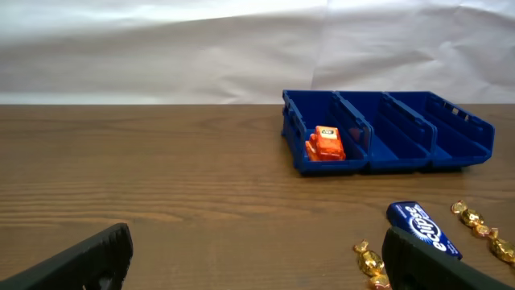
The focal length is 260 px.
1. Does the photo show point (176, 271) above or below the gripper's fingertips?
below
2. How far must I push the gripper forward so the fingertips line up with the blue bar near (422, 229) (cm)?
15
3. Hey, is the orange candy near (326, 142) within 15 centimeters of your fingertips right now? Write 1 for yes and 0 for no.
0
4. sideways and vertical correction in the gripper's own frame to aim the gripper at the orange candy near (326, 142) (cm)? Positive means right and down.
[9, 10]
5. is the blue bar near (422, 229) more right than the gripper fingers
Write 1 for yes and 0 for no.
1
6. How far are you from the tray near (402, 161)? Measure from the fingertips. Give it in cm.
37
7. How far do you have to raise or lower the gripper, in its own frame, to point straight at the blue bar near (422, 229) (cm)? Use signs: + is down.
14
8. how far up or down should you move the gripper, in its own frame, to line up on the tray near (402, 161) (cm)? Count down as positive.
12
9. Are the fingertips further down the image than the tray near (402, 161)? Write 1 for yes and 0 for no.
1
